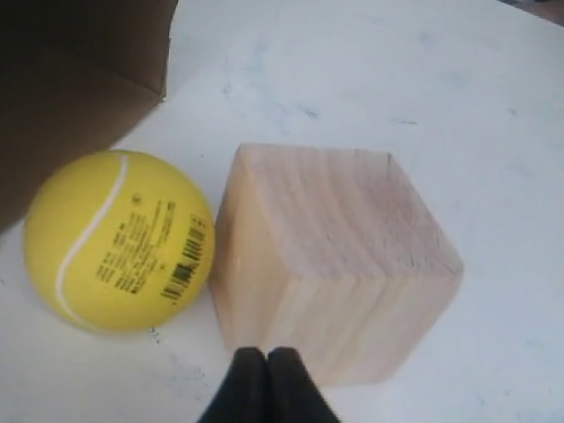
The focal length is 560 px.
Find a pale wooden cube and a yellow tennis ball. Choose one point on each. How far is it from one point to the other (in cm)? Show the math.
Pale wooden cube: at (336, 267), depth ≈ 15.5 cm
Yellow tennis ball: at (118, 229), depth ≈ 16.1 cm
Offset in the image plane ≈ 6.3 cm
Depth offset = 16.1 - 15.5 = 0.6 cm
Straight-line distance = sqrt(offset in the image plane^2 + depth offset^2) = sqrt(6.3^2 + 0.6^2) = 6.3 cm
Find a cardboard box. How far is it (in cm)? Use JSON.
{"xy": [26, 81], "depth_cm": 28.4}
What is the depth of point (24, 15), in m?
0.31
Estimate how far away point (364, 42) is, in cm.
45.1
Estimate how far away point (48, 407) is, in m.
0.17
